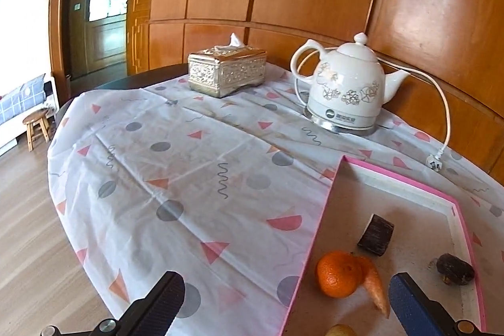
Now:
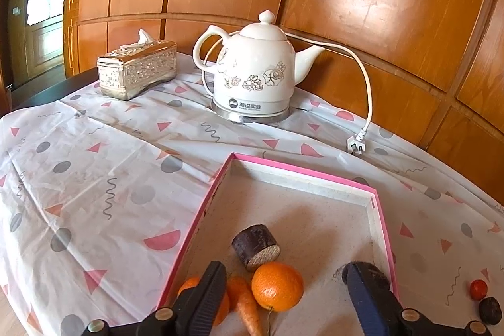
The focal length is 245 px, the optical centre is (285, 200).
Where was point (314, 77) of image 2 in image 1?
[397, 98]
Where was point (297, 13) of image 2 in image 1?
[382, 37]
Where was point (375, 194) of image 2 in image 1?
[456, 205]
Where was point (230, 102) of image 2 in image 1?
[328, 112]
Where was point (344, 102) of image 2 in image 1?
[422, 124]
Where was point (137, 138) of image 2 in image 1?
[243, 131]
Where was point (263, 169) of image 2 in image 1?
[368, 173]
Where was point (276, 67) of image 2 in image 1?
[372, 85]
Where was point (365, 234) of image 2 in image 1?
[448, 236]
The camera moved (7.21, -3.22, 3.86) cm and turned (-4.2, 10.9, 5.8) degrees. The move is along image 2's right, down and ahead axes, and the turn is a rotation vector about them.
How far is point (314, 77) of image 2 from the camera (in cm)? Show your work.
Same point in image 1: (397, 98)
Lens distortion: too large to triangulate
Depth by eye ≈ 46.8 cm
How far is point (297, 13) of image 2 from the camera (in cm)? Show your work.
Same point in image 1: (382, 37)
Lens distortion: too large to triangulate
Depth by eye ≈ 39.6 cm
